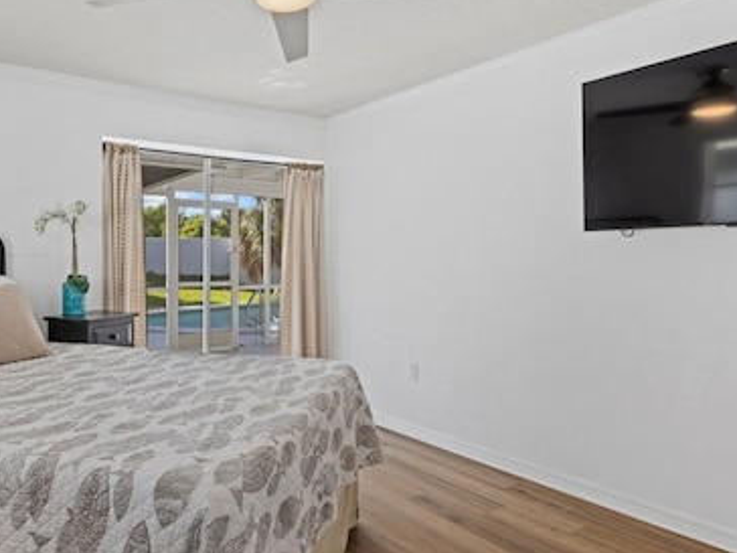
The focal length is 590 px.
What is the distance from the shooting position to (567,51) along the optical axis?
357 cm

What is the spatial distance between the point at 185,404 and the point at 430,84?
124 inches

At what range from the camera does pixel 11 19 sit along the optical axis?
2716 millimetres

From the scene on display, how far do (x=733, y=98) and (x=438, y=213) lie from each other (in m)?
1.86

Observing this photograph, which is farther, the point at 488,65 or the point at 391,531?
the point at 488,65

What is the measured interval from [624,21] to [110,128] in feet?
10.4

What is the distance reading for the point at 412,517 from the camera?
121 inches

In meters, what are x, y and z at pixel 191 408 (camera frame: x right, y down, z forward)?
(-0.61, 0.45, 1.91)

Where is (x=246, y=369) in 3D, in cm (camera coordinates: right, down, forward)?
(-55, 41, 253)

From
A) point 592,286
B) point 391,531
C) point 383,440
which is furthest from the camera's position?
point 383,440

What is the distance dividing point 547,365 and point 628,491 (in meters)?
0.75

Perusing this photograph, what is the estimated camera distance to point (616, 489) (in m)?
3.41

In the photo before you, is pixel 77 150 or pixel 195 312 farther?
pixel 195 312

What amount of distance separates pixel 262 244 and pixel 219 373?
272cm

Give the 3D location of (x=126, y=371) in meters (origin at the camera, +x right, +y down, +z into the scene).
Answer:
(-1.08, 0.42, 2.44)

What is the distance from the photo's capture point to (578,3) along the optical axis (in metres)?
3.12

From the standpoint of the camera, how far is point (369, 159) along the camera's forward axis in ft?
15.9

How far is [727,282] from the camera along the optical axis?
305cm

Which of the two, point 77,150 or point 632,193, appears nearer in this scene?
point 632,193

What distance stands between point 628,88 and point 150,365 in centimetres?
268

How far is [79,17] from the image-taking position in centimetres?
276

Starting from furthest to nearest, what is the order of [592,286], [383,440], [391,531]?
[383,440], [592,286], [391,531]

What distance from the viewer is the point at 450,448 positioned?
424 centimetres
